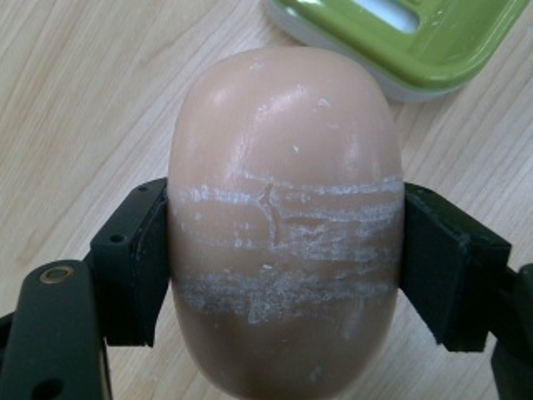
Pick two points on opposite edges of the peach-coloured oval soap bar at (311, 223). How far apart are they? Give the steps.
Physical span ≈ 4.9 cm
Endpoints: (169, 223), (400, 223)
Span in pixels = 400 - 169 = 231 px
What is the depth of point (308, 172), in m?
0.069
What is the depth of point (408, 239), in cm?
8.2
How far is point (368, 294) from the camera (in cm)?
7.4
